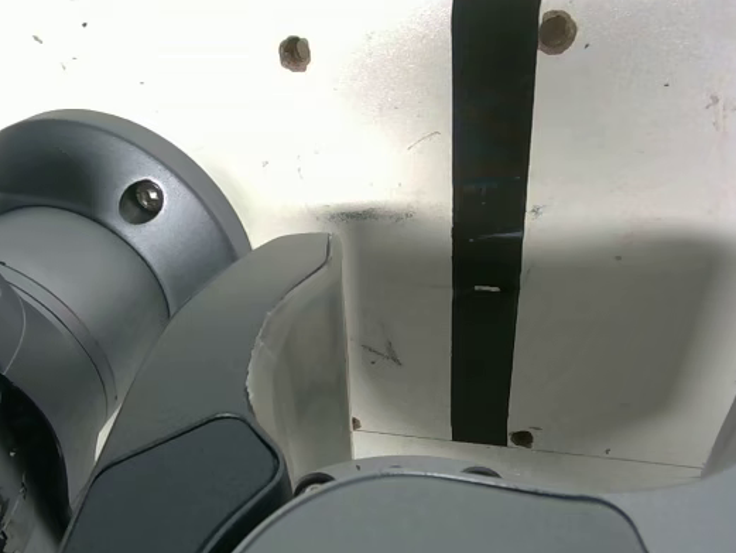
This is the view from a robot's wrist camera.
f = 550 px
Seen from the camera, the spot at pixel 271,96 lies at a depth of 15 centimetres.
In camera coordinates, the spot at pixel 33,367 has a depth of 12 centimetres.
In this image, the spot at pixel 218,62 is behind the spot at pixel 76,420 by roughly 2 centimetres.
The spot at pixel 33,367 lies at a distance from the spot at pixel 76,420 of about 2 centimetres.
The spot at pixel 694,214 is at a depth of 15 centimetres.
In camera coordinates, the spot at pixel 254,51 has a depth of 15 centimetres.
